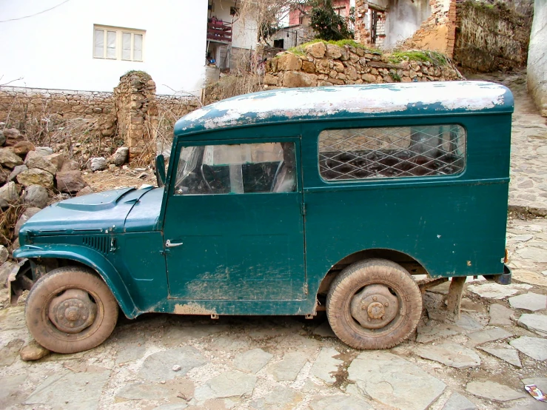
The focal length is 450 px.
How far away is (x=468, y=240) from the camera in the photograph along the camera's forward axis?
11.9 ft

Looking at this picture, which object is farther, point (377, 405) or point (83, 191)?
point (83, 191)

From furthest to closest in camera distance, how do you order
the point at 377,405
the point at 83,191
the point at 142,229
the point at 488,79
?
1. the point at 488,79
2. the point at 83,191
3. the point at 142,229
4. the point at 377,405

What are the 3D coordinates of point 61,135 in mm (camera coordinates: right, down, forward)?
(-5878, -1942, 12430)

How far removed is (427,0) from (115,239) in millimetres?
17613

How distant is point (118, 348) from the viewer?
3898 mm

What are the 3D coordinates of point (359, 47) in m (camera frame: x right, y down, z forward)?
(1.70, -3.11, 8.85)

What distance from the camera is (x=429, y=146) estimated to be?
3598mm

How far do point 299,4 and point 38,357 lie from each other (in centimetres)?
2111

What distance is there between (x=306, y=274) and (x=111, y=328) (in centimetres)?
175

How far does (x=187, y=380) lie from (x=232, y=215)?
1317mm

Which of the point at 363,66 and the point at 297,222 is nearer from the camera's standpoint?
the point at 297,222

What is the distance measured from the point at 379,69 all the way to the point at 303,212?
6630mm

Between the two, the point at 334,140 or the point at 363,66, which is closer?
the point at 334,140

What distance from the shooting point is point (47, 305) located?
3.75m

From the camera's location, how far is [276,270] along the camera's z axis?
369 centimetres

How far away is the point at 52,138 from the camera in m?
12.0

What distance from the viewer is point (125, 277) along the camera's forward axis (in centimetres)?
374

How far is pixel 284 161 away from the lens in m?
3.60

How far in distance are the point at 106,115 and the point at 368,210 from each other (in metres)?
14.3

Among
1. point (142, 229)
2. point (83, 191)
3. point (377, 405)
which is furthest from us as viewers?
point (83, 191)

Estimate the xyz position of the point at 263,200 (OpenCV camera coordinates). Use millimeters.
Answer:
(-77, -39, 3596)

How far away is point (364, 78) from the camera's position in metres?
9.06
